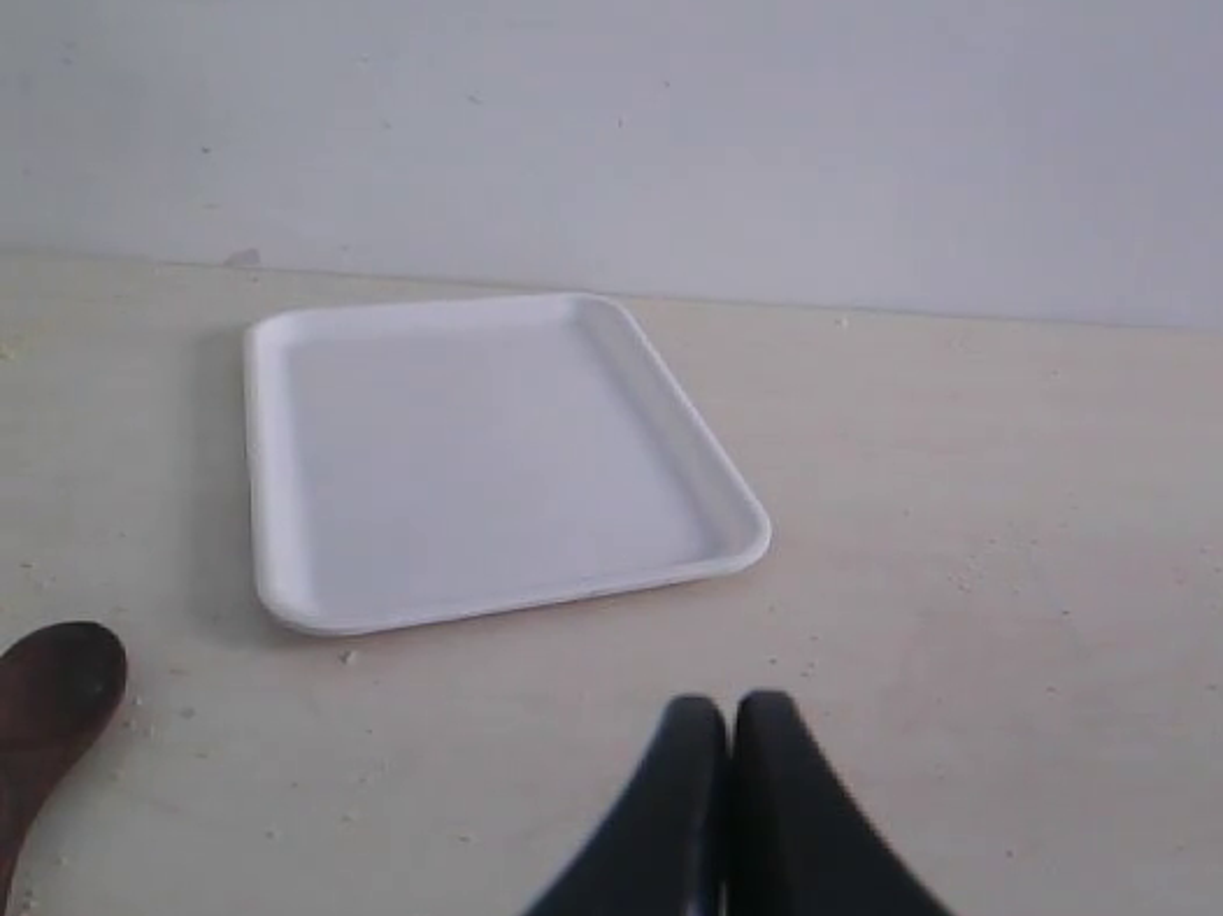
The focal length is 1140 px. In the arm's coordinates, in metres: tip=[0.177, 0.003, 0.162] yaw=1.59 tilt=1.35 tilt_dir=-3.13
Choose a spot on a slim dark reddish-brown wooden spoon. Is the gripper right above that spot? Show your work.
Slim dark reddish-brown wooden spoon: pixel (63, 670)
Where the gripper would land: below the picture
Offset right in the picture ~ -0.195 m
Offset up in the picture ~ 0.184 m
Picture right, in the arm's axes = (cos(yaw), sin(yaw)) = (cos(1.59), sin(1.59)) = (-0.019, 1.000)
Picture up, in the arm's axes = (-sin(yaw), cos(yaw)) = (-1.000, -0.019)
Move = offset right * picture right + offset up * picture up = -0.195 * (-0.019, 1.000) + 0.184 * (-1.000, -0.019) = (-0.180, -0.198) m
New position = tip + move = (0.177, 0.003) + (-0.180, -0.198) = (-0.003, -0.195) m
Distance to move = sqrt((-0.180)**2 + (-0.198)**2) = 0.268 m
Lined up (within 0.02 m)? 0.268 >= 0.02, so no
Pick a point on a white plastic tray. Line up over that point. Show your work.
White plastic tray: pixel (494, 454)
Where the gripper would land: below the picture
Offset right in the picture ~ -0.093 m
Offset up in the picture ~ 0.354 m
Picture right, in the arm's axes = (cos(yaw), sin(yaw)) = (cos(1.59), sin(1.59)) = (-0.019, 1.000)
Picture up, in the arm's axes = (-sin(yaw), cos(yaw)) = (-1.000, -0.019)
Move = offset right * picture right + offset up * picture up = -0.093 * (-0.019, 1.000) + 0.354 * (-1.000, -0.019) = (-0.352, -0.100) m
New position = tip + move = (0.177, 0.003) + (-0.352, -0.100) = (-0.175, -0.097) m
Distance to move = sqrt((-0.352)**2 + (-0.100)**2) = 0.366 m
Lined up before the move (within 0.02 m)? 0.366 >= 0.02, so no
